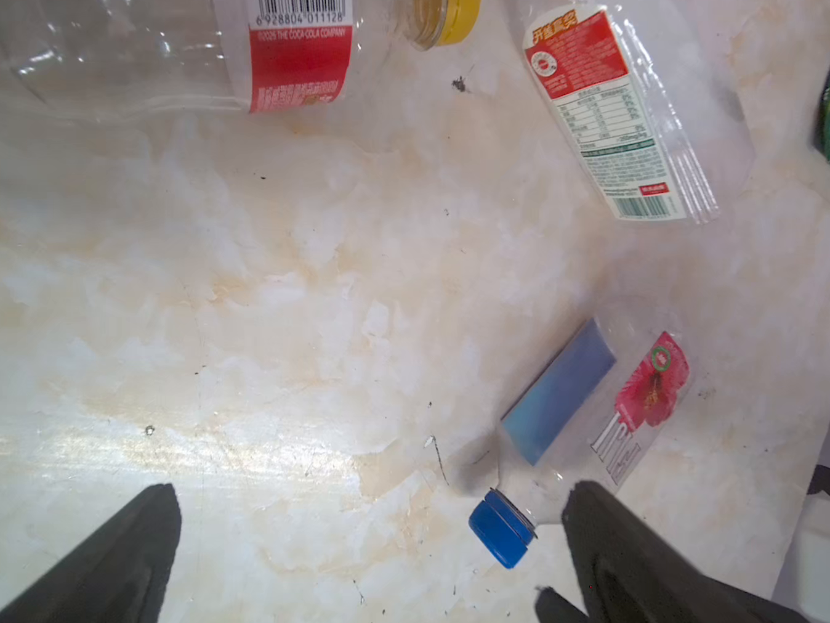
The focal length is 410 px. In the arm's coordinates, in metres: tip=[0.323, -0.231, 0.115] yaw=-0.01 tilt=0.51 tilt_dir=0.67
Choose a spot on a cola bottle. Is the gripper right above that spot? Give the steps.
Cola bottle: at (168, 18)
Spot straight below the gripper: (271, 357)
Gap right in the image ≈ -0.034 m
Gap up in the image ≈ 0.110 m
Image right, in the arm's axes = (cos(yaw), sin(yaw)) = (cos(-0.01), sin(-0.01)) = (1.000, -0.010)
Image up, in the arm's axes = (-sin(yaw), cos(yaw)) = (0.010, 1.000)
Move = gap right × image right + gap up × image up = -0.034 × (1.000, -0.010) + 0.110 × (0.010, 1.000) = (-0.033, 0.110) m
New position = tip + move = (0.323, -0.231) + (-0.033, 0.110) = (0.290, -0.121) m
Length of the move = √((-0.033)² + 0.110²) = 0.115 m
Lined up (within 0.02 m)? 0.115 ≥ 0.02, so no
